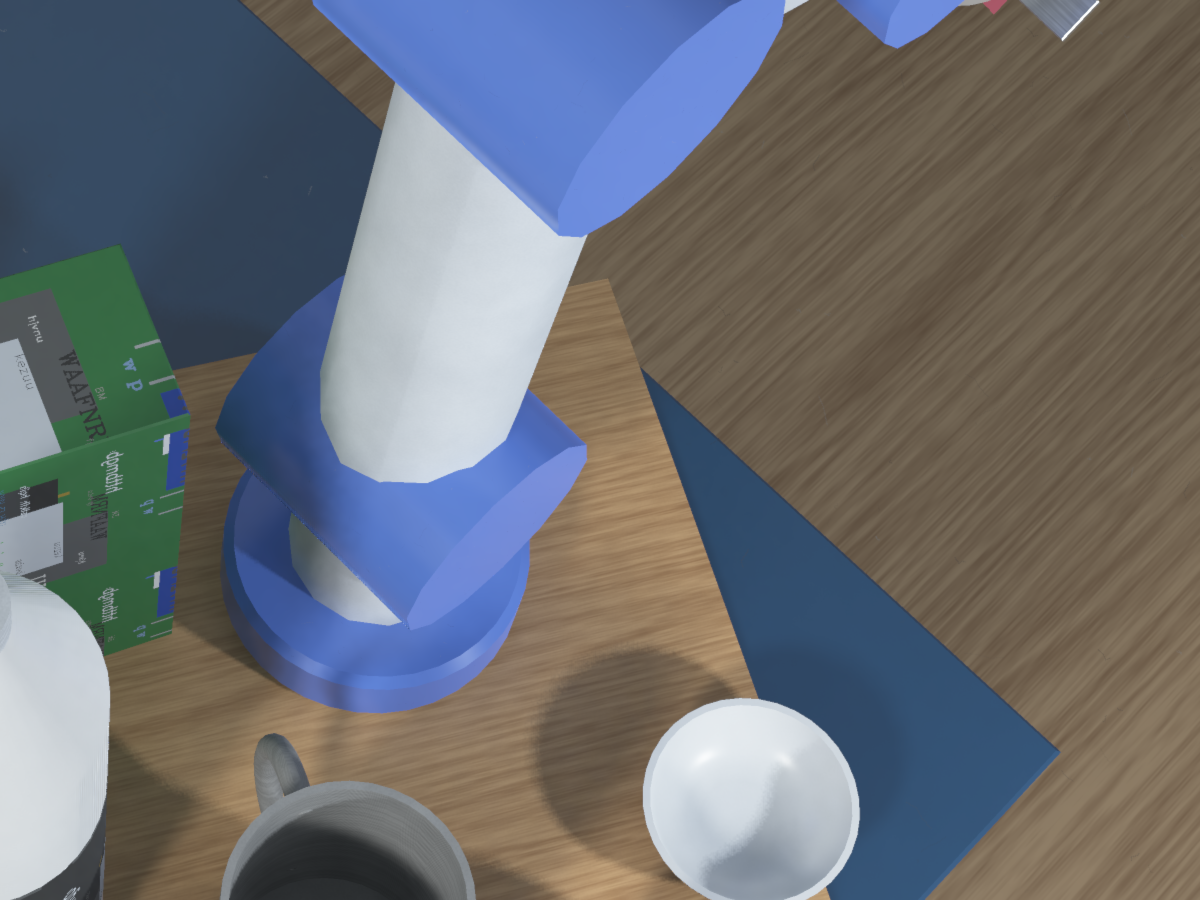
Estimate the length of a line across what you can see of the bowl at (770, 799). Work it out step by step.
True size ~ 8.7 cm
Opposite edges: (643, 799), (858, 799)
Apparent size = 858 - 643 = 215 px
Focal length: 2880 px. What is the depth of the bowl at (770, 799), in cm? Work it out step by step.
Depth = focal length * true size / apparent size = 2880 * 8.7 / 215 = 116.5 cm
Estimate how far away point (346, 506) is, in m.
1.03
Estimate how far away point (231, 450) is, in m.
1.07
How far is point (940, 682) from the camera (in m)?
1.21
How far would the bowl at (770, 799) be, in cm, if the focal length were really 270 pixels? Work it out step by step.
Depth = focal length * true size / apparent size = 270 * 8.7 / 215 = 10.9 cm
